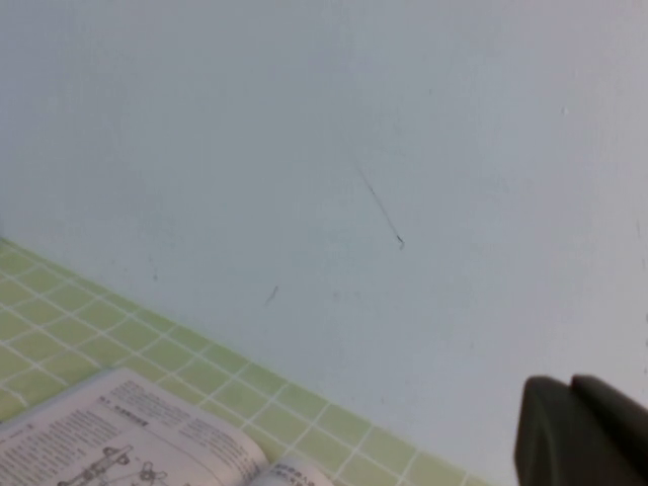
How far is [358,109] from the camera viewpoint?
467 millimetres

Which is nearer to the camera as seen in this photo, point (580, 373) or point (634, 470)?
point (634, 470)

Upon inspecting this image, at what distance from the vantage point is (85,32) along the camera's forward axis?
0.547 meters

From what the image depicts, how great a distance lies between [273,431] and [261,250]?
0.532 ft

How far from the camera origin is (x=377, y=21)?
43.2 cm

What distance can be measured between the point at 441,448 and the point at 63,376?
1.134 feet

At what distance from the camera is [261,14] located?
0.468 metres

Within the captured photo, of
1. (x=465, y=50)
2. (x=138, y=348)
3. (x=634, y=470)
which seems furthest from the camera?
(x=138, y=348)

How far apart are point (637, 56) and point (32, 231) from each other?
0.605 metres

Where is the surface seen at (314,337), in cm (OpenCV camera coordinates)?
(-0.7, 7.7, 57.6)

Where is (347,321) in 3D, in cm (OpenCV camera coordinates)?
(2.3, 5.9, 55.3)

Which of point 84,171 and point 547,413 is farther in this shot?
point 84,171

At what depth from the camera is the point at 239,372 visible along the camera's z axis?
0.605m

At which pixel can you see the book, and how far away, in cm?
(123,436), 48.8 cm

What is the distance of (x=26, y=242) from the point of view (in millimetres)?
696

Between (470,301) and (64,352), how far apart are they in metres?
0.371

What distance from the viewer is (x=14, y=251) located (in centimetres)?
69.7

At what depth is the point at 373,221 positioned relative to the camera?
50.2 cm
